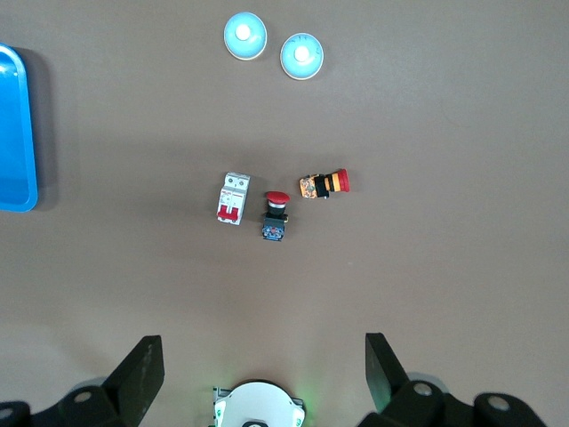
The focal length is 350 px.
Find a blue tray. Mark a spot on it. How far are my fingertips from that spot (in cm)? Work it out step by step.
Where the fingertips would meet: pixel (264, 340), depth ~ 16.4 cm
Blue tray: pixel (19, 181), depth ~ 59.3 cm
Ahead = object depth - fingertip depth = 59.3 - 16.4 = 42.9 cm
Right of the fingertips ~ -45.5 cm
Down from the fingertips ~ -11.7 cm
Total distance = sqrt(ahead**2 + right**2 + down**2) = sqrt(42.9**2 + (-45.5)**2 + (-11.7)**2) = 63.6 cm
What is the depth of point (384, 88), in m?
0.527
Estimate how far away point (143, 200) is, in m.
0.597
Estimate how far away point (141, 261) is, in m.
0.632
